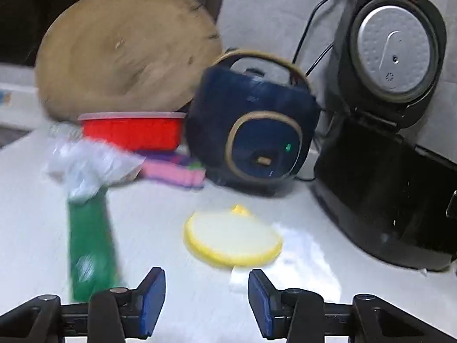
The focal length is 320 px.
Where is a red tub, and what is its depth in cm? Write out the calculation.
Location: (133, 128)
Endpoints: (82, 132), (182, 132)
Size in the image = 182 - 82 = 100 px
Physical size: about 15.8 cm
Depth = focal length * physical size / size in the image = 320 * 15.8 / 100 = 50.6 cm
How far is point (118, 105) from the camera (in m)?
0.60
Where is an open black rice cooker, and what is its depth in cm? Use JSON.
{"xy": [393, 174], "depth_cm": 37.9}
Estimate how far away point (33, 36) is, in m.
0.58
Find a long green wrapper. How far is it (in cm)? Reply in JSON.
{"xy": [91, 247], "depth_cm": 24.5}
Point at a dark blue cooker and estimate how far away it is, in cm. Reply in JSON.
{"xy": [253, 121], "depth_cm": 45.0}
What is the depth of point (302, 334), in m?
0.07
